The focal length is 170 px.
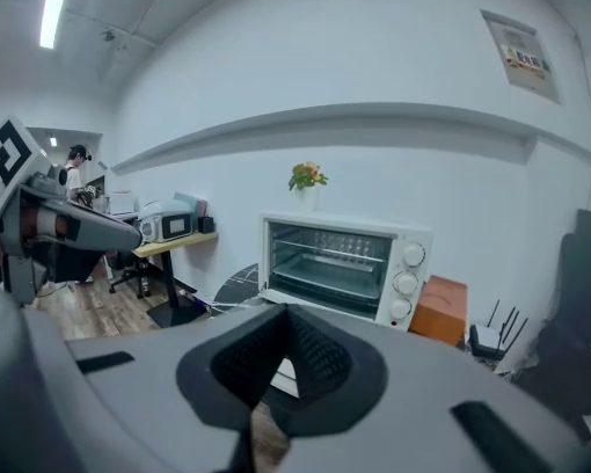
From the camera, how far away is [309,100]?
70.5 cm

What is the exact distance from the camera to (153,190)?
1650 millimetres

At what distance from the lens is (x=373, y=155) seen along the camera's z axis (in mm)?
791

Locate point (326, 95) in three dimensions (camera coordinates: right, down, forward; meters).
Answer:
(0.152, -0.665, 0.670)

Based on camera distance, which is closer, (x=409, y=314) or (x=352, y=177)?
(x=409, y=314)

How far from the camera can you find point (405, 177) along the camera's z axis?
2.482 feet

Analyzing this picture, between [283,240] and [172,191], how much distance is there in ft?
5.322

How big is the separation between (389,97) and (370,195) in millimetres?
472

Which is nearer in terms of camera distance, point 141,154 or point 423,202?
point 423,202

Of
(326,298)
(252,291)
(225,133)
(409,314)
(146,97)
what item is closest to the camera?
(409,314)

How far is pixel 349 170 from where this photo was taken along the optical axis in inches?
33.62

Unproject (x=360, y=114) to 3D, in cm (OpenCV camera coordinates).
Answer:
(33.8, -61.1, 72.9)

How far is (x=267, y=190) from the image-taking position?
1059 mm

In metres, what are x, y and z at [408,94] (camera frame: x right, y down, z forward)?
(0.498, -0.599, 0.534)

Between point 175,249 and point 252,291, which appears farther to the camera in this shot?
point 175,249

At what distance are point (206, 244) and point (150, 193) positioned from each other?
120.1 centimetres

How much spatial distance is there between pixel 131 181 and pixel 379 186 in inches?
122.65

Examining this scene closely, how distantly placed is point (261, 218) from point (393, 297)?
14.97 inches

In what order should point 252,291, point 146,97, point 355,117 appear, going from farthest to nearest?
point 146,97
point 355,117
point 252,291

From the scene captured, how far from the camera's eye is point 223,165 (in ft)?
3.824

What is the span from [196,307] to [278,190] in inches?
51.83

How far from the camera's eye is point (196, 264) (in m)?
1.511

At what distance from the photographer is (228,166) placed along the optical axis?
1146 millimetres
